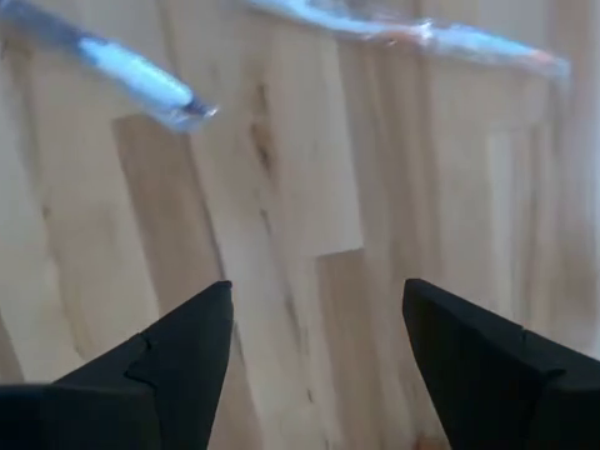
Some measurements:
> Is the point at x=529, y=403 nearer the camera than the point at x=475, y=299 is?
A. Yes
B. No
A.
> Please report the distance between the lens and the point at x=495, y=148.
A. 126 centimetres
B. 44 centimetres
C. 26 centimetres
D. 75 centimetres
C.
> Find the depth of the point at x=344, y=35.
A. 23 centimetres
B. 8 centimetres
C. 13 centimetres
A.
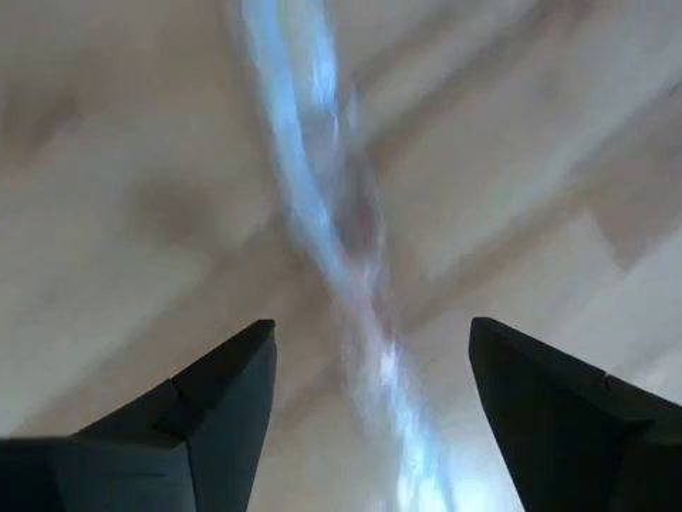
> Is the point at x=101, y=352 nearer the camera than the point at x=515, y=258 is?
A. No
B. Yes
B.
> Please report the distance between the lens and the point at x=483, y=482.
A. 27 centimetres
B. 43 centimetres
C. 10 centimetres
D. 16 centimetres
D.
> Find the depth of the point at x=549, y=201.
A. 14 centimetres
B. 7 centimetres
A.
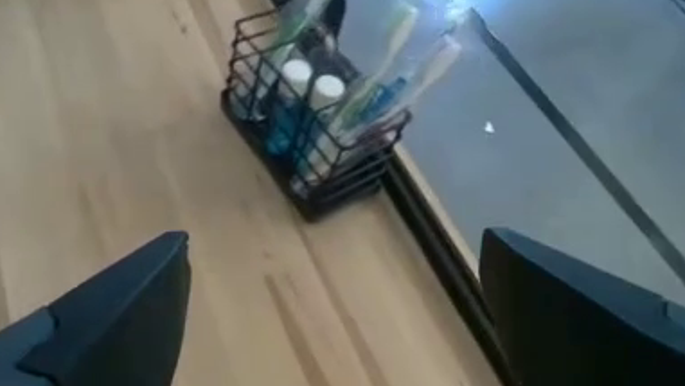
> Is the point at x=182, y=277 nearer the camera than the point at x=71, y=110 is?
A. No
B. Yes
B.
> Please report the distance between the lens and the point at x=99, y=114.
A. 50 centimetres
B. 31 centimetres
A.
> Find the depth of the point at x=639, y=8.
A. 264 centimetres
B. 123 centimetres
A.
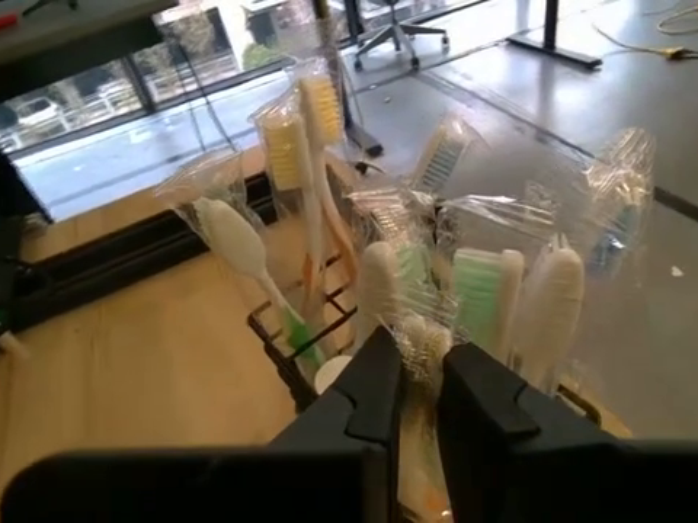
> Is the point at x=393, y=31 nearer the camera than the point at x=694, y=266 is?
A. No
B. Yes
A.
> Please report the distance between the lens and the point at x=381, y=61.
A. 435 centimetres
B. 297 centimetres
B.
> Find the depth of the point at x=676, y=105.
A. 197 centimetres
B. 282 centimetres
A.
